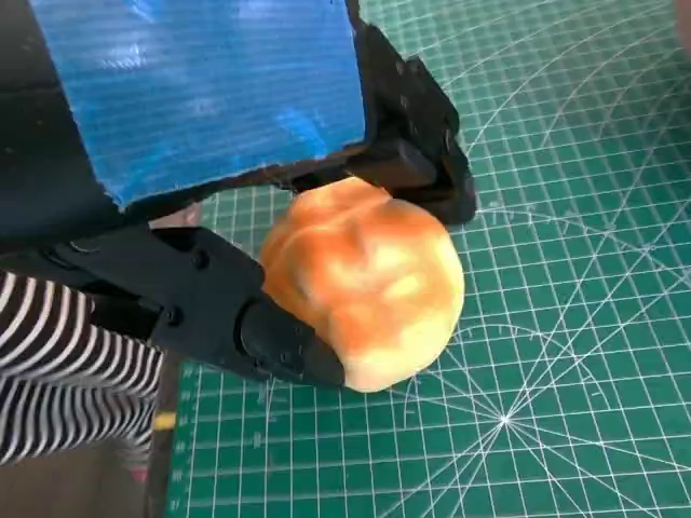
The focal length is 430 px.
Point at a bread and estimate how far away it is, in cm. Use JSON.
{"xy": [361, 263], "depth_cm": 8.7}
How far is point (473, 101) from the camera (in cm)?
24.0
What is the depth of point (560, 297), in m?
0.179
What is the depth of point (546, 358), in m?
0.168
